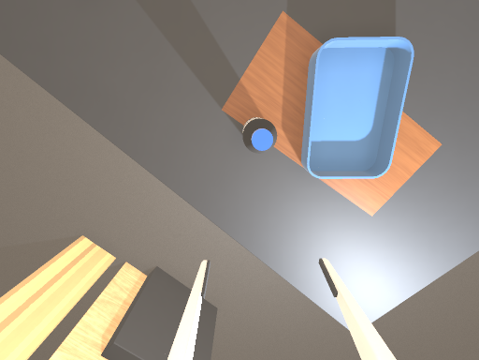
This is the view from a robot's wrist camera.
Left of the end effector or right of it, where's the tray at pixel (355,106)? right
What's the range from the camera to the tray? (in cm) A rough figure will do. 42
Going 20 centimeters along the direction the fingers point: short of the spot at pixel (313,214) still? yes
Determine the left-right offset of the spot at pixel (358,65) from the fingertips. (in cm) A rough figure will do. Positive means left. -21
